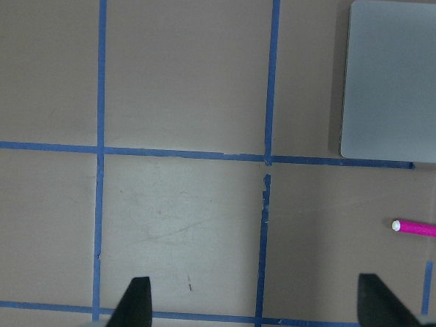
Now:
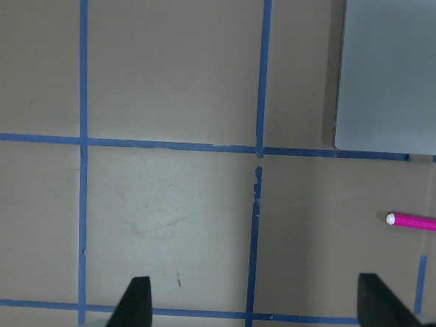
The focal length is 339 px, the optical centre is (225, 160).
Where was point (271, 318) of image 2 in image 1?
[279, 323]
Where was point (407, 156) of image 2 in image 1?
[412, 164]
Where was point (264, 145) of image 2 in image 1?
[272, 154]
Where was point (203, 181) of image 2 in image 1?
[213, 188]
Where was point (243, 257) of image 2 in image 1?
[253, 262]
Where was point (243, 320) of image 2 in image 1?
[252, 325]
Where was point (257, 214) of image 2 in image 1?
[266, 221]
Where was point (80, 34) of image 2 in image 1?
[98, 50]
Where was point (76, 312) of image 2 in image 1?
[90, 315]
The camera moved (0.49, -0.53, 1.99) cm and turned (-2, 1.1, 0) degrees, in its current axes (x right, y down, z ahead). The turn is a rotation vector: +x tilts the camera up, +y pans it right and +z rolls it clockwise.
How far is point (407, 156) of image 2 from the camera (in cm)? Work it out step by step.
Match in image 1: (412, 164)
Lens distortion: small
Without the rotation = (412, 164) rotated by (2, -1.1, 0) degrees = (404, 152)
Disparity in y = 152 - 156 = -4 px, too small to triangulate
Depth: about 46.5 cm
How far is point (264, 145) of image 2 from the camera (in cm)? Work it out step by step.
Match in image 1: (272, 154)
Lens distortion: small
Without the rotation = (272, 154) rotated by (2, -1.1, 0) degrees = (265, 142)
Disparity in y = 142 - 145 = -3 px, too small to triangulate
Depth: about 46.5 cm
